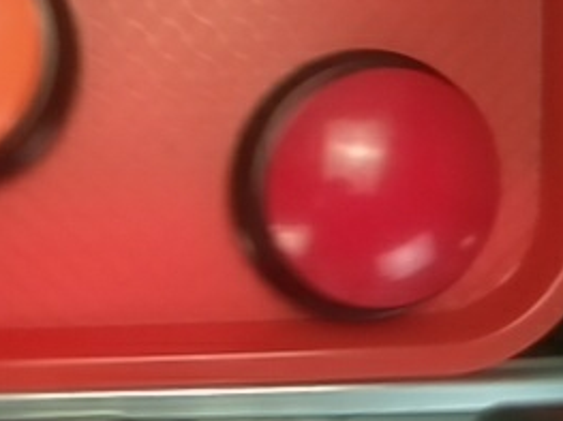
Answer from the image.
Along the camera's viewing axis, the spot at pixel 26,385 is 22.2 cm out.
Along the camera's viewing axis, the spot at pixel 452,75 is 25.4 cm out.
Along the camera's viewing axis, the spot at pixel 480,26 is 25.5 cm out.
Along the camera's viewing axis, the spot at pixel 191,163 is 24.2 cm out.
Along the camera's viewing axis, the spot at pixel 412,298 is 22.3 cm out.
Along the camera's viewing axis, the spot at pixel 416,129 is 21.4 cm out.
